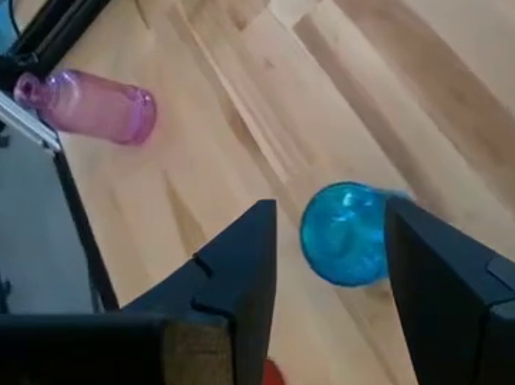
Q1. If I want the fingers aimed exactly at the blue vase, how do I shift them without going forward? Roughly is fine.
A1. Right by 22 millimetres, down by 84 millimetres.

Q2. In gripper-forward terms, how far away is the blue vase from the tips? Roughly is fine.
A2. ~142 millimetres.

